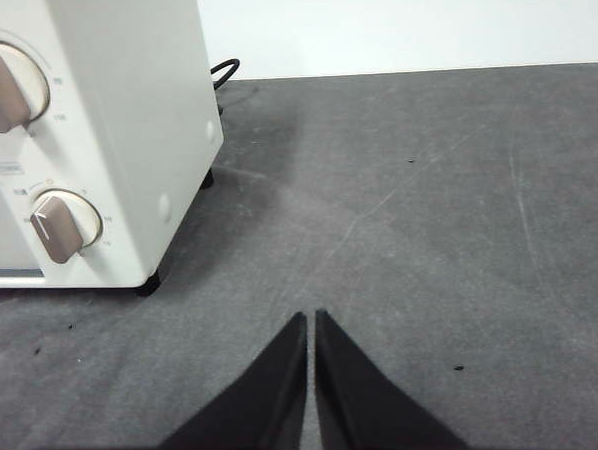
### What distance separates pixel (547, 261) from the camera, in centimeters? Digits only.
30.9

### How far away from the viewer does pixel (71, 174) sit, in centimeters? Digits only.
23.4

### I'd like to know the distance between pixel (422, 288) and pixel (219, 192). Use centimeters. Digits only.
21.4

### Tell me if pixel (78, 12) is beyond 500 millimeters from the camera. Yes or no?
no

